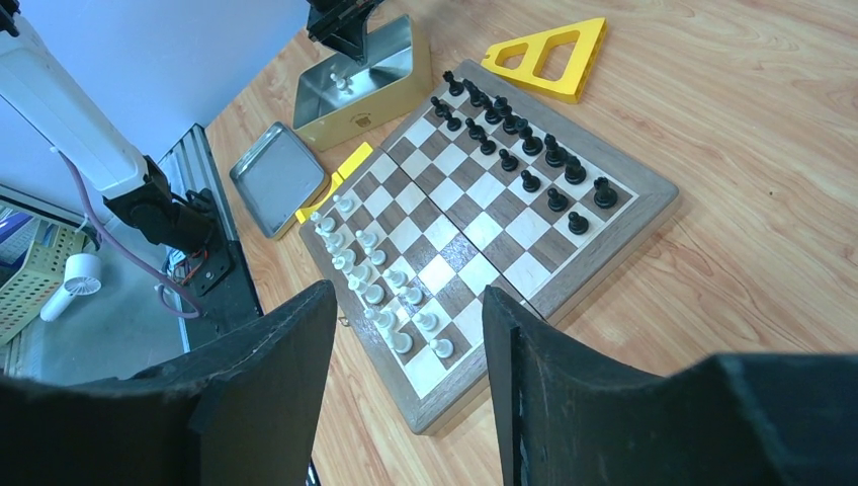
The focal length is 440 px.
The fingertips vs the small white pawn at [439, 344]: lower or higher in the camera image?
higher
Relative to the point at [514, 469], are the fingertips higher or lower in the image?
higher
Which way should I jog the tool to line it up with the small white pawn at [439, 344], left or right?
right
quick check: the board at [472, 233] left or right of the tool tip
right
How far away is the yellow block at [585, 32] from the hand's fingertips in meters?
0.411 m
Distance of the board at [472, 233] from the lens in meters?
0.403 m
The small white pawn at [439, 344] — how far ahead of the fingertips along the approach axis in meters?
0.085 m
